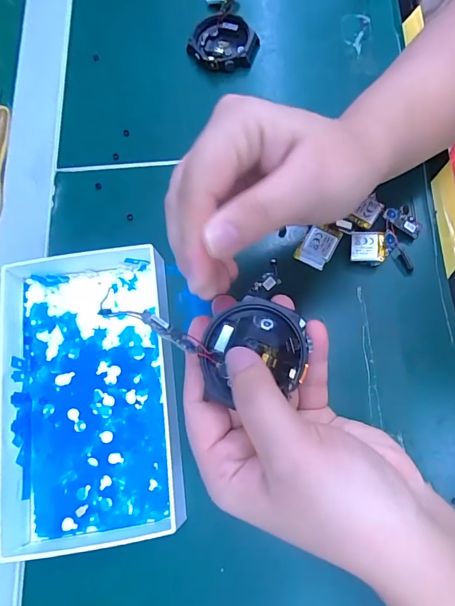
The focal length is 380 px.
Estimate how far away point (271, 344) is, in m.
0.173
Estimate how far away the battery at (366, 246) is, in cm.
26.6
